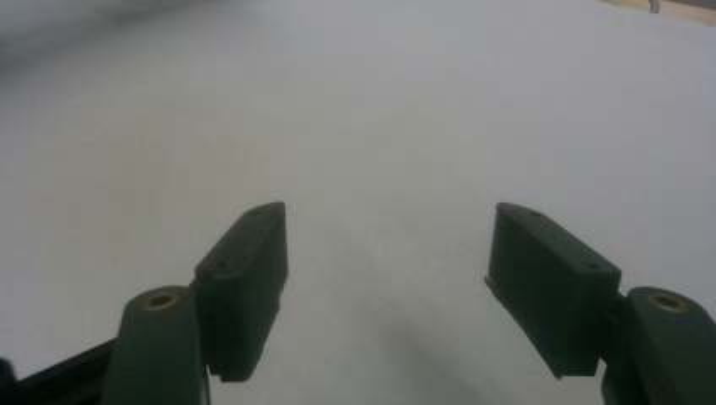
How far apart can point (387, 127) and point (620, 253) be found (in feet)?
0.473

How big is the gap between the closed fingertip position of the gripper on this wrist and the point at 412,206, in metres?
0.087

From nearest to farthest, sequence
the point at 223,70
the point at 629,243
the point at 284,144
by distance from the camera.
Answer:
the point at 629,243 < the point at 284,144 < the point at 223,70

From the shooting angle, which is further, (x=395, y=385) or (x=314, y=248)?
(x=314, y=248)

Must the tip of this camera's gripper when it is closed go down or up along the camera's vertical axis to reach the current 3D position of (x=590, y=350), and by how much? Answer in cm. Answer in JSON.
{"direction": "down", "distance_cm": 2.1}

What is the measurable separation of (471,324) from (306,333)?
0.070m

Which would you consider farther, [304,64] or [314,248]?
[304,64]

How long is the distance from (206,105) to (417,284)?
18.8 cm

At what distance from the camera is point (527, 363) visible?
5.66 inches

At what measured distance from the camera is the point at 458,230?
186 mm

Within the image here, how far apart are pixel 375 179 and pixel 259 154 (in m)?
0.074

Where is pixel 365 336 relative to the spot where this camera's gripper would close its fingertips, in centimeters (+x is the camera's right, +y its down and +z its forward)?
(-0.5, 4.7, 4.0)

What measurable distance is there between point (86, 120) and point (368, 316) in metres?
0.233

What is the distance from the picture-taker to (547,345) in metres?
0.079

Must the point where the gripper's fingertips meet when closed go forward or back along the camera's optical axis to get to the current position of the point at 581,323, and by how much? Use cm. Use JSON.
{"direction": "back", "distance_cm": 4.0}

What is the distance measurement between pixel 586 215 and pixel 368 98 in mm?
151

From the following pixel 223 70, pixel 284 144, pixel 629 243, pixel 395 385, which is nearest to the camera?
pixel 395 385

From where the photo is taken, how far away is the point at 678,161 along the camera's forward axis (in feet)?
0.704

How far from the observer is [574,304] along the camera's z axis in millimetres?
72

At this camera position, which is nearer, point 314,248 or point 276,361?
point 276,361

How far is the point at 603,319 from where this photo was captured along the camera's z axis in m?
0.071

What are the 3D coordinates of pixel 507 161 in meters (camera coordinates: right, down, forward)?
(0.090, -0.025, 0.217)

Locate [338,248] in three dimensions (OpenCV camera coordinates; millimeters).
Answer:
(-9, 22, 180)

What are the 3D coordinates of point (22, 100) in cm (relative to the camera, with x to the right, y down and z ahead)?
(-24.3, -7.5, 26.6)

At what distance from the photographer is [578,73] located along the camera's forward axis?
275mm

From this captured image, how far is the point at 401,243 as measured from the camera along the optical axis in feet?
0.595

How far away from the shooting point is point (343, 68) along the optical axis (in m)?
0.277
